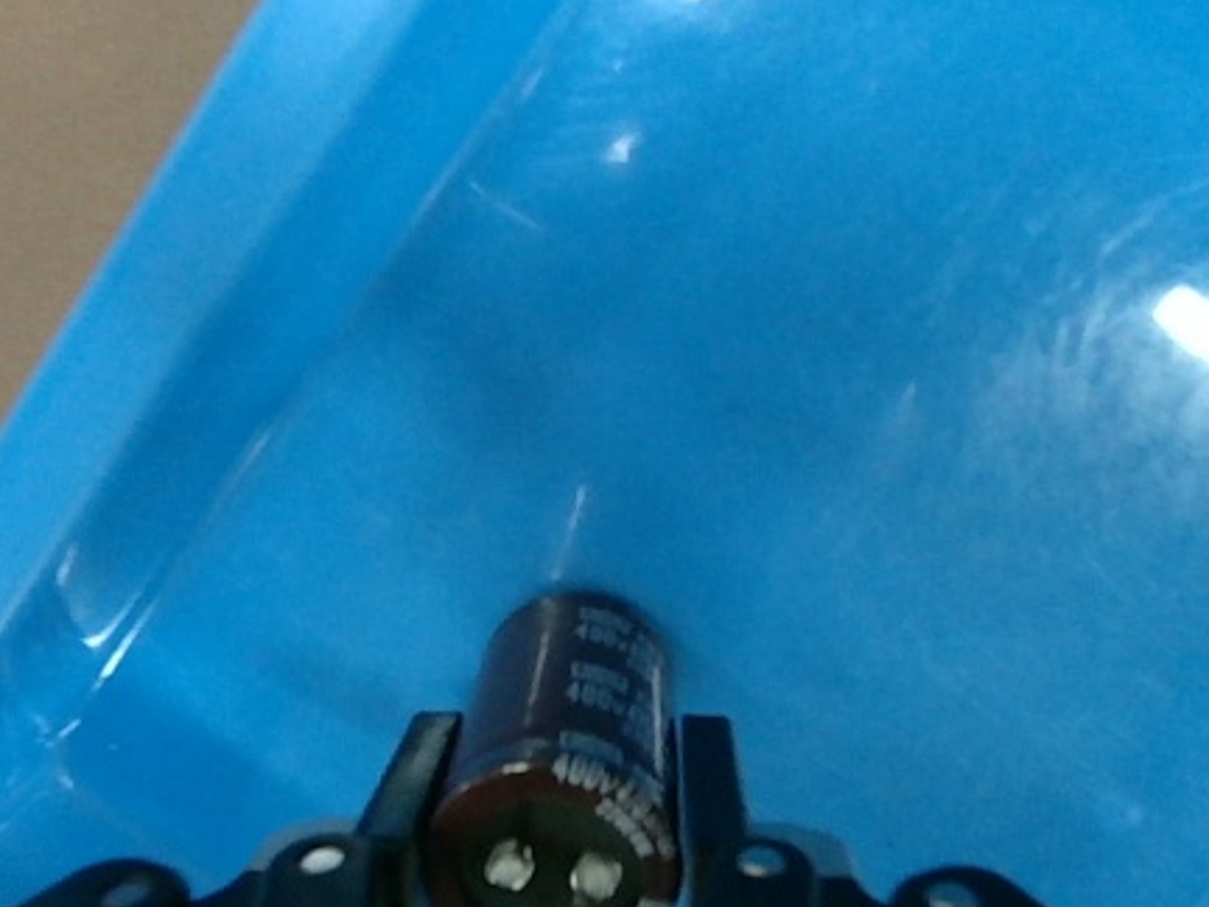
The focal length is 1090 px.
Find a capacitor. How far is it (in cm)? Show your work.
Position in the image: (555, 818)
Edge pixels: (440, 792), (666, 774)
Span in the image = sqrt((666 - 440)^2 + (792 - 774)^2) = 227 px
Physical span ≈ 2.7 cm
Distance from the camera = focal length * physical span / span in the image = 1090 * 2.7 / 227 = 13.0 cm
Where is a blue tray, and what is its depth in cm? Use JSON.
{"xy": [155, 424], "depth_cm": 13.4}
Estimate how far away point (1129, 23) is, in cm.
13.9
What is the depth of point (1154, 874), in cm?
17.8
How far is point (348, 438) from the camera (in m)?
0.16
